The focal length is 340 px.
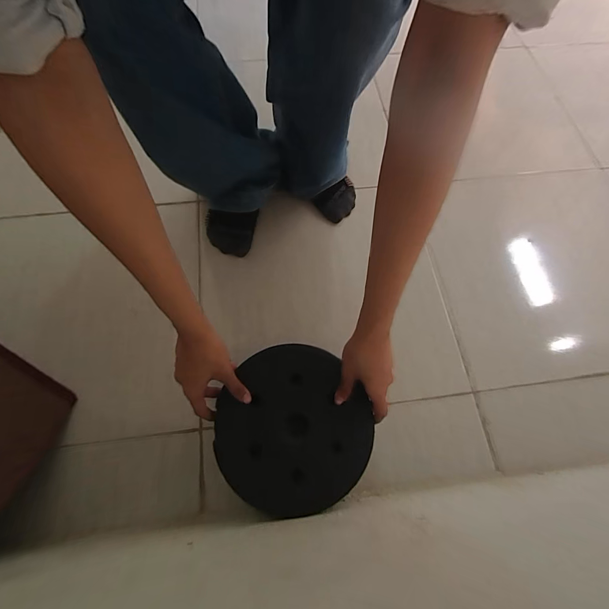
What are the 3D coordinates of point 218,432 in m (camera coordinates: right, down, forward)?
(-0.101, 0.150, 0.398)

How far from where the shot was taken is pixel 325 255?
1.905ft

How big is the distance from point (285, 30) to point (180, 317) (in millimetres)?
296

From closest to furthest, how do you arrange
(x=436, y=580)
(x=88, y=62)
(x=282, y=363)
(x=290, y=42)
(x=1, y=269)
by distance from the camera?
(x=88, y=62) < (x=290, y=42) < (x=282, y=363) < (x=436, y=580) < (x=1, y=269)

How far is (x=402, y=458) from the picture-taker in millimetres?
471

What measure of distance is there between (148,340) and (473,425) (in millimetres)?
494

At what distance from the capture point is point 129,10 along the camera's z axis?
0.849 ft

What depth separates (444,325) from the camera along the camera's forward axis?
54.9cm

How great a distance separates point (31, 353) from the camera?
50.3cm

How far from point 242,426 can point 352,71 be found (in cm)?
37.9

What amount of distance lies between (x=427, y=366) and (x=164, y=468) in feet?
1.326

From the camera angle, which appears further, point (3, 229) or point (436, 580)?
point (3, 229)

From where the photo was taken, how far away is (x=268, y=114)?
569 mm

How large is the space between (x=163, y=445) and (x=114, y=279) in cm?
27.3

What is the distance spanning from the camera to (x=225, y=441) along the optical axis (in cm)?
39.4

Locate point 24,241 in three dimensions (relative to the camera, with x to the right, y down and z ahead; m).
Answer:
(-0.475, -0.107, 0.576)

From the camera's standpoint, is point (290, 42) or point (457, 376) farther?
point (457, 376)

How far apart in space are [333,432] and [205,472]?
0.604ft

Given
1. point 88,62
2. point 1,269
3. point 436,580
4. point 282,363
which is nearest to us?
point 88,62

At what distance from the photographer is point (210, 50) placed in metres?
0.355

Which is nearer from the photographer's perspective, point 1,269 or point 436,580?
point 436,580

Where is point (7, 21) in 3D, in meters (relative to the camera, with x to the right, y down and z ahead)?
(-0.144, -0.137, 0.165)

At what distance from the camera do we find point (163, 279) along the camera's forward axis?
297mm
